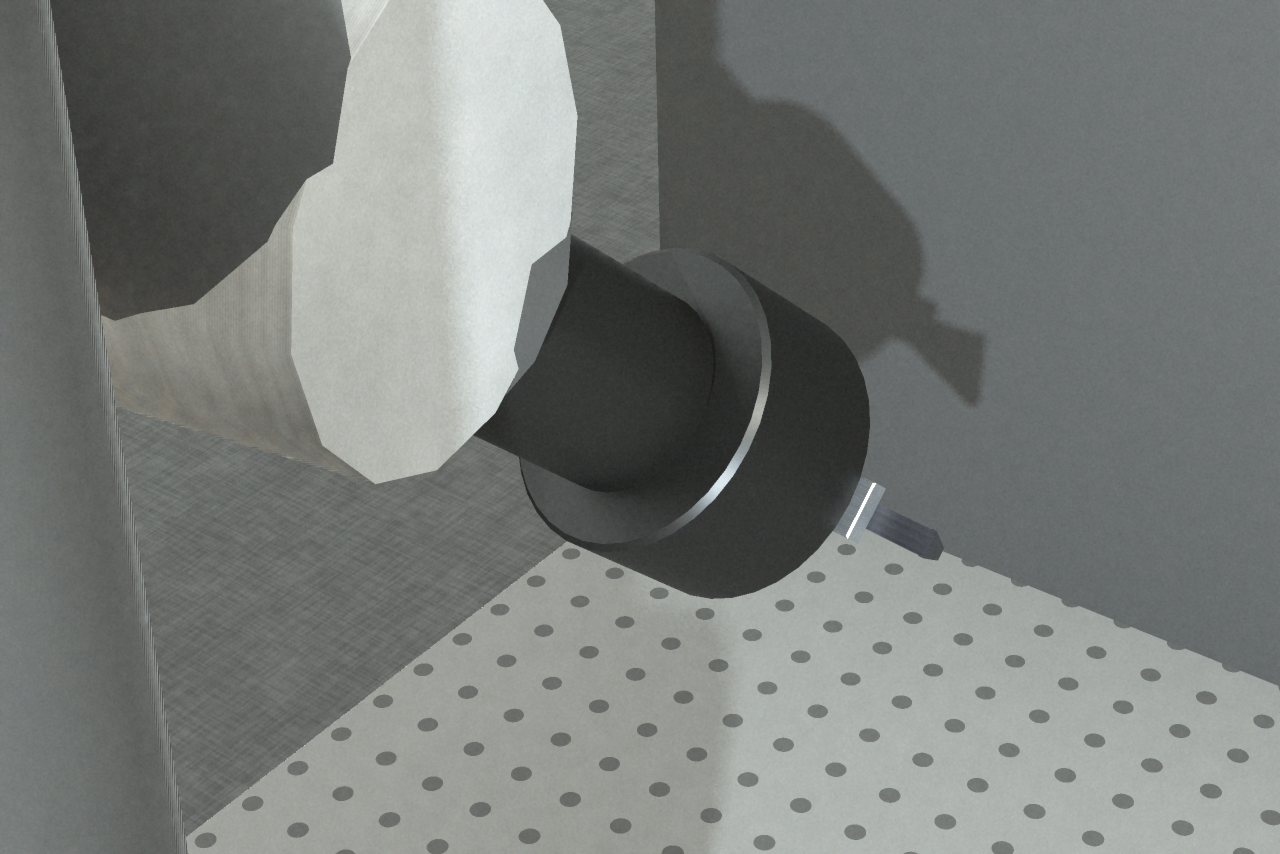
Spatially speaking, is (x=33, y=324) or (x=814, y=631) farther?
(x=814, y=631)

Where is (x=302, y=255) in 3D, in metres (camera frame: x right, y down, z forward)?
(-0.062, -0.031, 0.390)

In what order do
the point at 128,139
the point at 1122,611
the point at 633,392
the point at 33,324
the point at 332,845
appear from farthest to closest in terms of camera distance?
the point at 1122,611, the point at 332,845, the point at 633,392, the point at 128,139, the point at 33,324

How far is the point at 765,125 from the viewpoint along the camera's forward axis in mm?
787

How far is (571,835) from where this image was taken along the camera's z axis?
70.7cm

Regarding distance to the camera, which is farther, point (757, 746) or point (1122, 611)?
point (1122, 611)

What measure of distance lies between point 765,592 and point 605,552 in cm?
26.7

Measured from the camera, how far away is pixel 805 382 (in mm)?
549

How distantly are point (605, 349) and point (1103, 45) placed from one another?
0.839 ft

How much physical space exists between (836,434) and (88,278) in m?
0.33

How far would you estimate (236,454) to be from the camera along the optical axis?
2177 millimetres

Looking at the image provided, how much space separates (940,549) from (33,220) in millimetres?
407

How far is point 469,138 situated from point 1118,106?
0.32 metres

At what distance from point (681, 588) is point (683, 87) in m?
0.28

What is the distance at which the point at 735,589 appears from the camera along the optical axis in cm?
57.5

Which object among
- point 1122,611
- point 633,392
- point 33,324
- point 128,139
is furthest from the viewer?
point 1122,611

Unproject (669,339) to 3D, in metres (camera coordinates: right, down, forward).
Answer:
(0.007, -0.022, 0.531)

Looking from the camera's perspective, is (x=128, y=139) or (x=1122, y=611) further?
(x=1122, y=611)

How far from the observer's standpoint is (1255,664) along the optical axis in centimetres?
76.2

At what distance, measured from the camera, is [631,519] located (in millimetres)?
548

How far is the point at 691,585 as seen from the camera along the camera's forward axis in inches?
22.60

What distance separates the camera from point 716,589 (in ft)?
1.89

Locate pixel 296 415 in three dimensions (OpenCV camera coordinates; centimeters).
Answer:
(-6.6, -0.2, 40.8)
